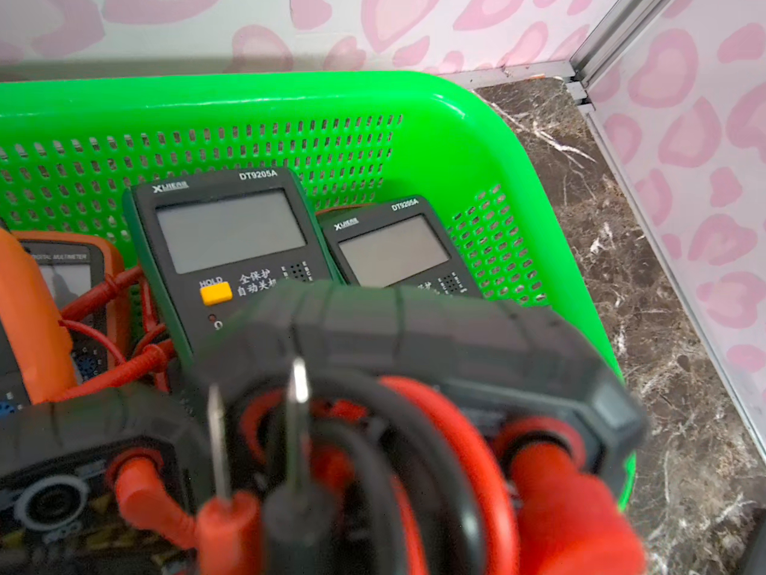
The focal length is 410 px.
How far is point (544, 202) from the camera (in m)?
0.249
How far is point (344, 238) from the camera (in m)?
0.234
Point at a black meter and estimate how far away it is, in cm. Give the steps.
Pixel: (224, 232)
Opposite edges: (148, 281), (309, 212)
Span in the image = sqrt((309 - 148)**2 + (281 - 212)**2) = 175 px
True span ~ 8.2 cm
Distance from the camera = focal length * true span / span in the image = 410 * 8.2 / 175 = 19.2 cm
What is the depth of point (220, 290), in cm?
17.9
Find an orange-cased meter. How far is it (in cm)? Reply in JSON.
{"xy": [76, 260], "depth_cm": 20.3}
